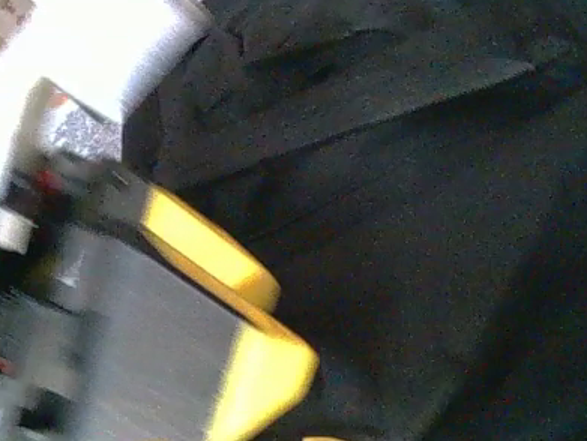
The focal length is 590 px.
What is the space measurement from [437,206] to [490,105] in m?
0.06

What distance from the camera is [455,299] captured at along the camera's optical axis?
21.7 cm

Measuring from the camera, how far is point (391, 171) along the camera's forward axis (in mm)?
269

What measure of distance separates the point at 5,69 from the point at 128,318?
73 mm

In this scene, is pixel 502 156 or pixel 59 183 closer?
pixel 59 183

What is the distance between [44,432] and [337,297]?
13.3 cm

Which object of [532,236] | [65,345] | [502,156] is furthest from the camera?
[502,156]

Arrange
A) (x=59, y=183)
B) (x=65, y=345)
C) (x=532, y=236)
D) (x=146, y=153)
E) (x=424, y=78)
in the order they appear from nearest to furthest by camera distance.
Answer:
(x=65, y=345)
(x=59, y=183)
(x=532, y=236)
(x=424, y=78)
(x=146, y=153)

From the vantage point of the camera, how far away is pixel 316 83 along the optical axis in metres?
0.32

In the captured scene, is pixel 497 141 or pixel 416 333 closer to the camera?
pixel 416 333

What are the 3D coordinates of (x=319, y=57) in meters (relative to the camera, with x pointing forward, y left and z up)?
(0.326, -0.013, 0.089)

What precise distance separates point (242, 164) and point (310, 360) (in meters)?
0.16

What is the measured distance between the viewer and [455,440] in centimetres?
19.6

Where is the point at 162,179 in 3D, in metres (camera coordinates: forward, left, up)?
(0.332, 0.075, 0.024)

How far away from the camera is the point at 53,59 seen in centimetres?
14.7

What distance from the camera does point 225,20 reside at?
41.4cm

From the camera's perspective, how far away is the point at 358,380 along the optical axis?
21.5cm

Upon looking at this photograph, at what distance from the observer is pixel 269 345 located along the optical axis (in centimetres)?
14.1

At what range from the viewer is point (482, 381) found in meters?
0.20

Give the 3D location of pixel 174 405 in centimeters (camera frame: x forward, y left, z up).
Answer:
(13.7, 2.8, -4.5)

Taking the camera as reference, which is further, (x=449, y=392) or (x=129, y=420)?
(x=449, y=392)

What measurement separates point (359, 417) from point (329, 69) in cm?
18.8

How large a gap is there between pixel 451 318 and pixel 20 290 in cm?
14.5
